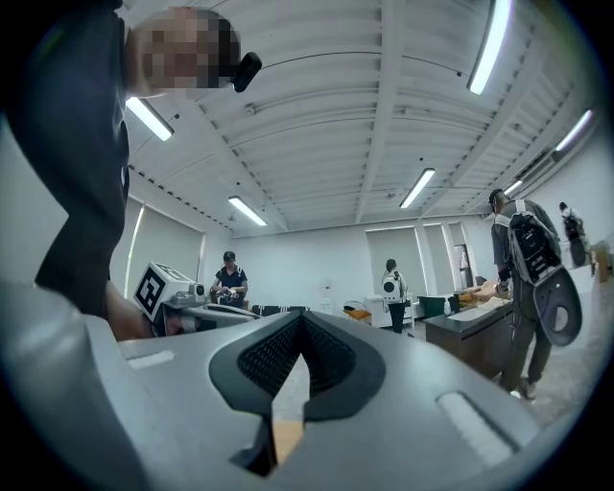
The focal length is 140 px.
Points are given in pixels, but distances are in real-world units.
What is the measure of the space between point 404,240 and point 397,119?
318.5 centimetres

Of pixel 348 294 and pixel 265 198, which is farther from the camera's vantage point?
pixel 348 294

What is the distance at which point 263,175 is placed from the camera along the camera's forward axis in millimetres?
2218

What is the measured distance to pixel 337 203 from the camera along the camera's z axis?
10.506ft

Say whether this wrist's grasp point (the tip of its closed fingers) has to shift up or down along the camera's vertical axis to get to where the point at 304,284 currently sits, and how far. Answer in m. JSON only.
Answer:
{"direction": "down", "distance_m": 1.061}

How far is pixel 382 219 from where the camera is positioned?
359.5 centimetres

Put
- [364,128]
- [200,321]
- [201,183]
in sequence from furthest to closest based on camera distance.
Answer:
[201,183]
[364,128]
[200,321]

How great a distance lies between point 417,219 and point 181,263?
6.388m

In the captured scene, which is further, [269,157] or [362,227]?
[362,227]

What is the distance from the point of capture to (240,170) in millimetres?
1905

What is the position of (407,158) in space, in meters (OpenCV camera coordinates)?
(1.608, -1.305, 1.833)

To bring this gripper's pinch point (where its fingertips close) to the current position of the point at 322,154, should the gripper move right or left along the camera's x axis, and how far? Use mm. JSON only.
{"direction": "right", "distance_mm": 260}

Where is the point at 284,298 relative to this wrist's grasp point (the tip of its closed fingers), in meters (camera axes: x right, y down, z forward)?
(-0.539, 1.464, 3.579)

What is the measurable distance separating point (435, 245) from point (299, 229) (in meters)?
3.971

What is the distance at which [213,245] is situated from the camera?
3729 millimetres

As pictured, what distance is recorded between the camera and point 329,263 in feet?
12.215

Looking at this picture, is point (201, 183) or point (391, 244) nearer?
point (201, 183)

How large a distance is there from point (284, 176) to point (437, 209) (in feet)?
14.065

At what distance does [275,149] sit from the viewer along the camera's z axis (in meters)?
1.748

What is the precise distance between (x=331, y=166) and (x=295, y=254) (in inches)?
98.73

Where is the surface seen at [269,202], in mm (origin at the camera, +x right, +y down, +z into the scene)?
(-738, -795, 2891)

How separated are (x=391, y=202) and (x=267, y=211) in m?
3.001

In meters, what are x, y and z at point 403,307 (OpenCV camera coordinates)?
(1.674, 1.123, 2.081)

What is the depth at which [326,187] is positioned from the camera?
2.634 meters

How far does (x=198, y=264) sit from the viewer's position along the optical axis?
3.352 m

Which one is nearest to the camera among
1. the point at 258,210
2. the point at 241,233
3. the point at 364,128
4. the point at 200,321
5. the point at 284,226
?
the point at 200,321

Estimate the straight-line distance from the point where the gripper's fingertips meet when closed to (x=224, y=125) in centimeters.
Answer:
206.3
